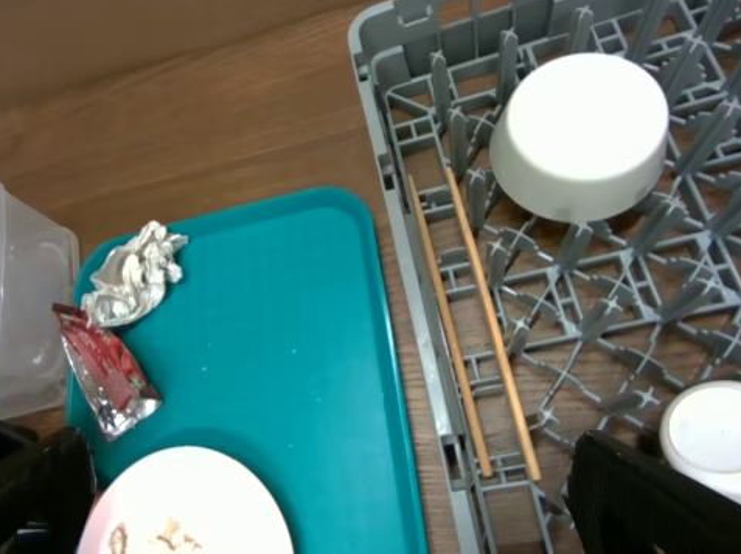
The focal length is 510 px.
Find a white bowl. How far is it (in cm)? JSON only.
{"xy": [577, 143], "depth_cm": 32.5}
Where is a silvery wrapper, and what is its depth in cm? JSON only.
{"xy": [132, 280], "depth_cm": 46.0}
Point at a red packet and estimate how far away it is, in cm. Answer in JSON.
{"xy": [121, 396], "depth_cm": 42.8}
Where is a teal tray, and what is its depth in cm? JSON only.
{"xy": [263, 342], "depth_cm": 43.9}
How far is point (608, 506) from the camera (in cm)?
8.3
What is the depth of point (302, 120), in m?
0.51
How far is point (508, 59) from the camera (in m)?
0.40
